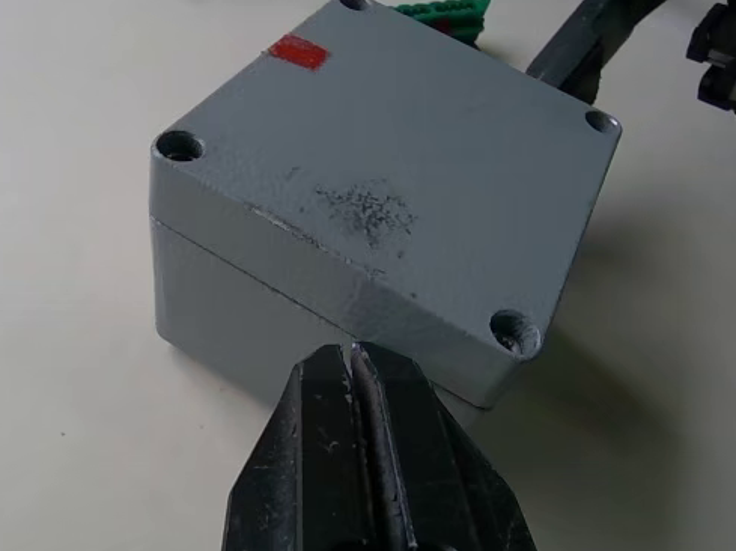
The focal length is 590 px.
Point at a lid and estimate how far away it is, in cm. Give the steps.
Position in the image: (413, 151)
Endpoints: (228, 83), (565, 273)
Apparent size = √((565 - 228)² + (273 - 83)²) = 387 px
Actual size ≈ 6.9 cm
Depth = focal length · actual size / apparent size = 590 · 6.9 / 387 = 10.5 cm
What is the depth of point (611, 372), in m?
0.164
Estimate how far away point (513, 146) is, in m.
0.116
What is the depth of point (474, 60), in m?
0.131
